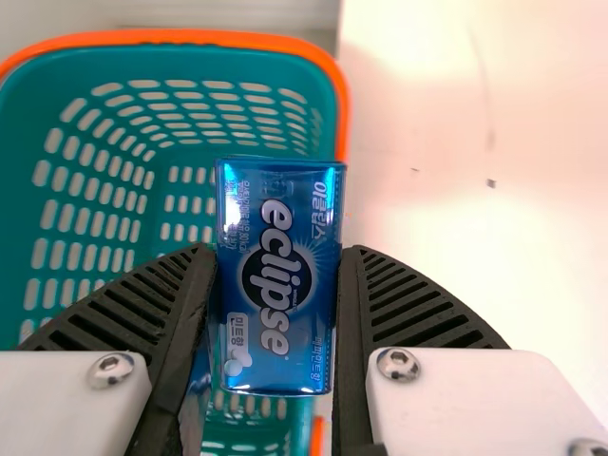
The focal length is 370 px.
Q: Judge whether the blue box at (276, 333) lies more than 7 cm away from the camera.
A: Yep
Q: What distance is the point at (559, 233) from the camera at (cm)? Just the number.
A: 27
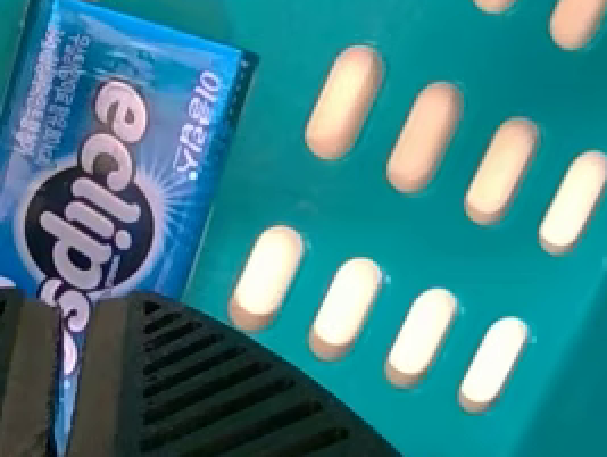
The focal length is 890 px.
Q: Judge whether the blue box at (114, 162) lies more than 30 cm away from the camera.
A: Nope
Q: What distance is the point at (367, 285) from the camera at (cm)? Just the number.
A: 19
